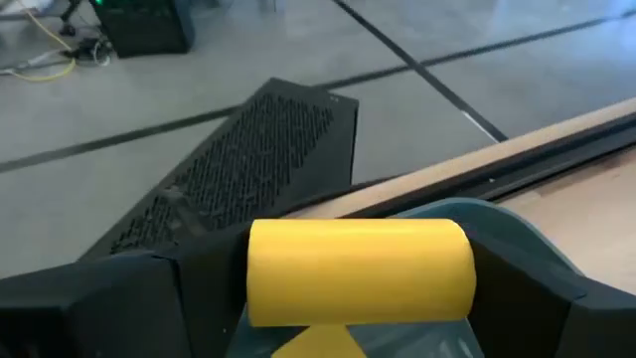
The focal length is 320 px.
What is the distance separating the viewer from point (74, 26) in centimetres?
233.0

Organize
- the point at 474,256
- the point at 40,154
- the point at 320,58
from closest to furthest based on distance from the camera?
the point at 474,256 → the point at 40,154 → the point at 320,58

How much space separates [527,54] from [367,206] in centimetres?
239.0

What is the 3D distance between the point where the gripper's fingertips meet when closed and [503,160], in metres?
0.152

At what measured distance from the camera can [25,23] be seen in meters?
2.494

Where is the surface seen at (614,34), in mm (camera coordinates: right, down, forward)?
(1995, -1006, 2174)

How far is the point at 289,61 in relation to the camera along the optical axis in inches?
80.17

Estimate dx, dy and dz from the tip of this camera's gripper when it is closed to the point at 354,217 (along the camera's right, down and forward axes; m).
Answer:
(0.009, 0.002, 0.081)

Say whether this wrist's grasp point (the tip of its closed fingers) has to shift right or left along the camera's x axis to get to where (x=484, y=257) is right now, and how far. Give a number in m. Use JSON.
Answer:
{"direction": "right", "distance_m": 0.033}

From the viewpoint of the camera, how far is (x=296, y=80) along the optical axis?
1.891 m

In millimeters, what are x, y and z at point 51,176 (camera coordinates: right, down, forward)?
(-1236, -26, 1458)

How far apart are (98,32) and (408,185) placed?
2.858 meters

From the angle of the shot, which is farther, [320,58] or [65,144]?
[320,58]

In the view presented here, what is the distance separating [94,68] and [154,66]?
0.391 meters

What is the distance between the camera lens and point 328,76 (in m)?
1.905

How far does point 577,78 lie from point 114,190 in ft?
8.242

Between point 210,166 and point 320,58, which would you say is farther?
point 320,58

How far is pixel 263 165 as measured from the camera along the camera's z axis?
0.628 meters

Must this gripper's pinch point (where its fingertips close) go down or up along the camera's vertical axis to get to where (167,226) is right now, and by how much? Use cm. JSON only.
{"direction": "down", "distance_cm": 5.5}

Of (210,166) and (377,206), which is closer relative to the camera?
(377,206)

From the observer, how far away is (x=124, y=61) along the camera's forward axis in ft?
6.925

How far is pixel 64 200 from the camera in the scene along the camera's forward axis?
136.5 centimetres

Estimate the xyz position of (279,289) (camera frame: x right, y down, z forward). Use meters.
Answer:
(-0.011, 0.028, 0.084)

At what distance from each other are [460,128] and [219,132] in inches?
49.74

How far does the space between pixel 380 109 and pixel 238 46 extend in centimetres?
116.5

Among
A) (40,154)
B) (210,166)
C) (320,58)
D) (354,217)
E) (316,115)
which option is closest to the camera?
(354,217)

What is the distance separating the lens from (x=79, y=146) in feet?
5.171
